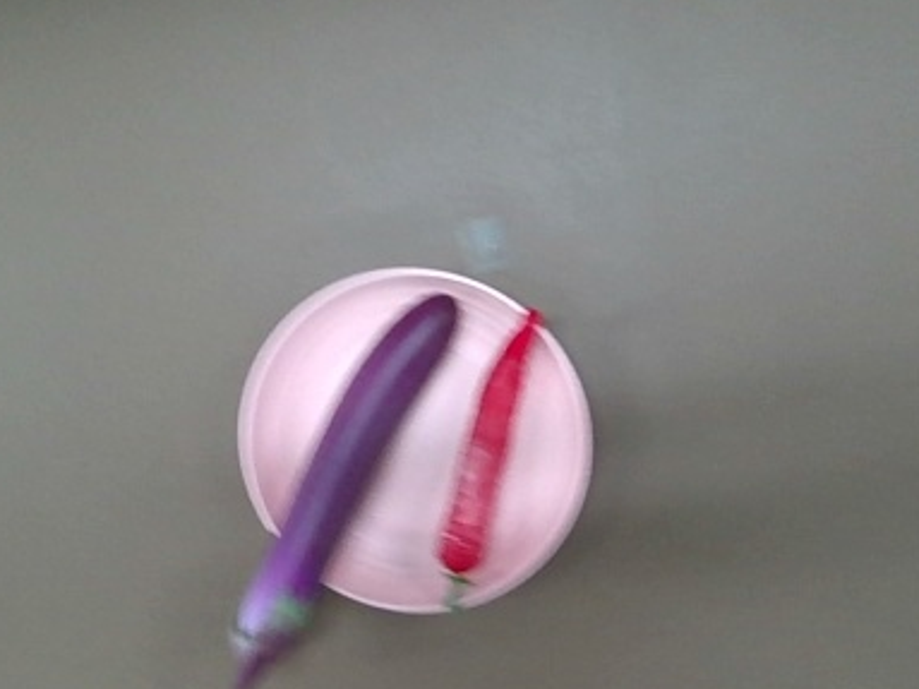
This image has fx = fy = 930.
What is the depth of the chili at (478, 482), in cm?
52.1
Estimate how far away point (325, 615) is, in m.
0.568
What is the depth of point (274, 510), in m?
0.536
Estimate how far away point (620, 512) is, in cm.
54.4
